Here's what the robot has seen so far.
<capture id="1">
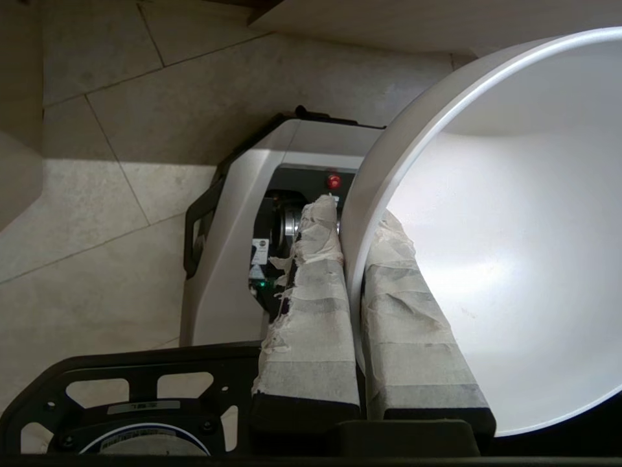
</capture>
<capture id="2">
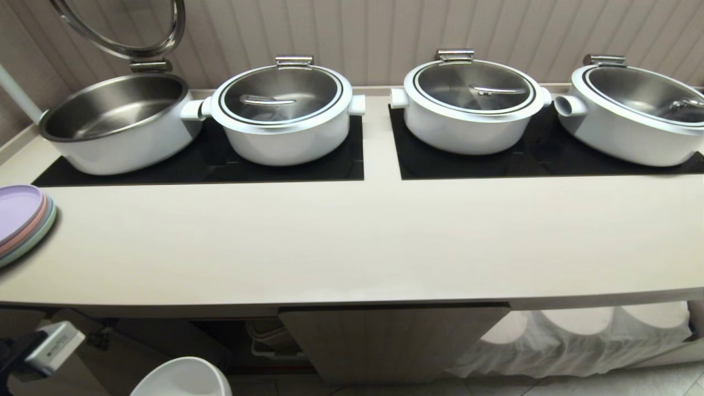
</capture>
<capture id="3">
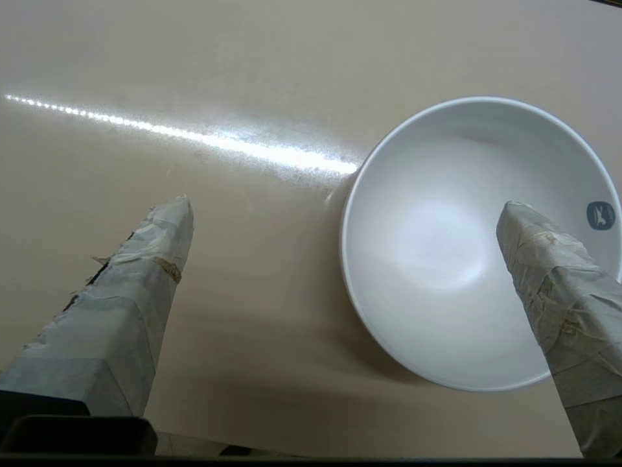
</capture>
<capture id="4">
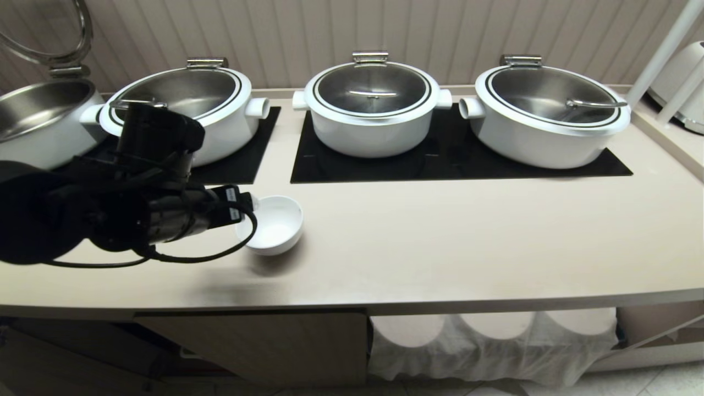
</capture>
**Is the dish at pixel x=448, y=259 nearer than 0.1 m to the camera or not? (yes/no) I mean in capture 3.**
No

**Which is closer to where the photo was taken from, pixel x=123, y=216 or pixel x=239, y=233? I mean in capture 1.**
pixel x=239, y=233

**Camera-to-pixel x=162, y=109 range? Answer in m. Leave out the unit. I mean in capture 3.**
0.216

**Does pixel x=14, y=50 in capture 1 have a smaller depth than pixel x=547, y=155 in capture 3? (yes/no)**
No

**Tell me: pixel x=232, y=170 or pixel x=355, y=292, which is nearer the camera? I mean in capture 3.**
pixel x=355, y=292

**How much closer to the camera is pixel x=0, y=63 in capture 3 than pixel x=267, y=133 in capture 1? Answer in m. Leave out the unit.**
0.628

